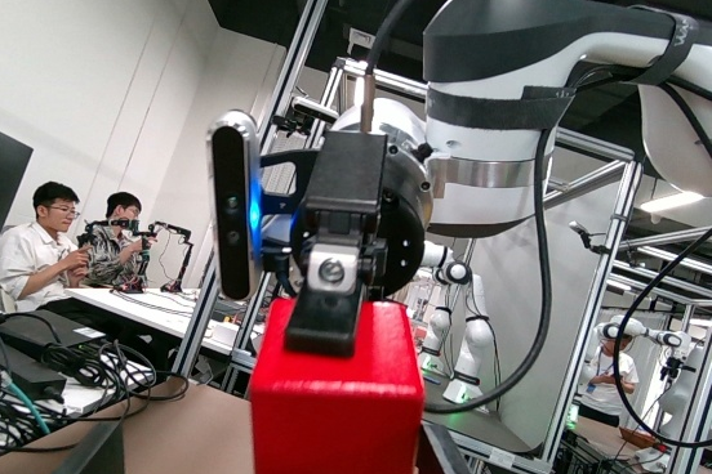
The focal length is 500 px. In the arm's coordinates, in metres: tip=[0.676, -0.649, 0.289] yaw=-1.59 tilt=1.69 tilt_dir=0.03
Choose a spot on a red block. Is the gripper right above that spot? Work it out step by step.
Red block: at (334, 419)
Going straight down, the gripper lands at: (272, 433)
Error right in the image ≈ 0.016 m
Error up in the image ≈ -0.014 m (measured in the arm's xy plane; from this camera angle, the point appears above the landing spot)
Image right, in the arm's axes = (cos(yaw), sin(yaw)) = (cos(-1.59), sin(-1.59)) = (-0.019, -1.000)
Image up, in the arm's axes = (-sin(yaw), cos(yaw)) = (1.000, -0.019)
Move = error right · image right + error up · image up = 0.016 · (-0.019, -1.000) + (-0.014) · (1.000, -0.019) = (-0.014, -0.016) m
Target = tip + move = (0.676, -0.649) + (-0.014, -0.016) = (0.662, -0.665) m
Distance to move = √((-0.014)² + (-0.016)²) = 0.021 m
Lined up (within 0.02 m)? 0.021 ≥ 0.02, so no
